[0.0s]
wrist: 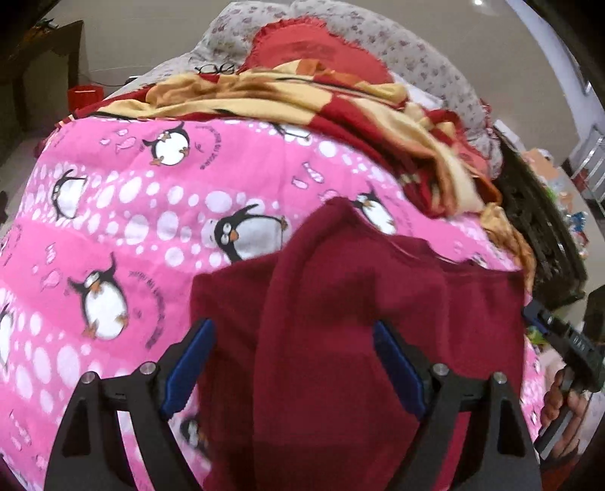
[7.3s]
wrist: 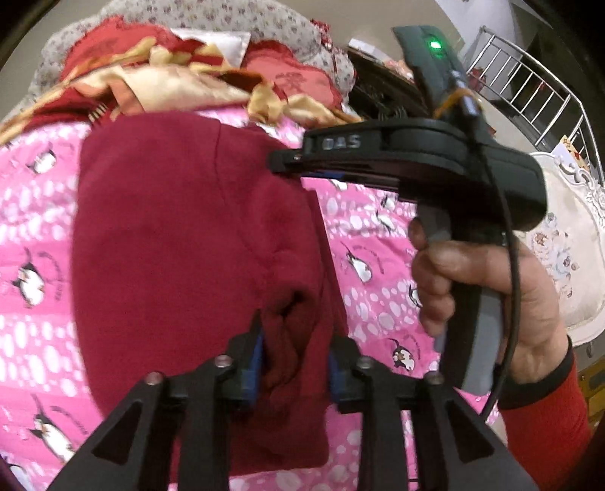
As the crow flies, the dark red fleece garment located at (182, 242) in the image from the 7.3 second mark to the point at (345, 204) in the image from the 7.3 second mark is 243 millimetres.
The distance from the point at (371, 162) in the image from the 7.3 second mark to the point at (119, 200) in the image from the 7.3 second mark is 139 millimetres.
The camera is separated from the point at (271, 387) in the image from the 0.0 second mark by 107 millimetres.
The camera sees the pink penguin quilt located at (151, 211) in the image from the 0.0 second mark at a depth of 143 millimetres.
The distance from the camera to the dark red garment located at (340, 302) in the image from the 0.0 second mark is 137 millimetres.
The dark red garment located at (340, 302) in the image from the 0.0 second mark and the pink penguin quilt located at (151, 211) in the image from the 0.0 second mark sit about 145 millimetres from each other.
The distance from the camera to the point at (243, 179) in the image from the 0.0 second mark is 165 millimetres.
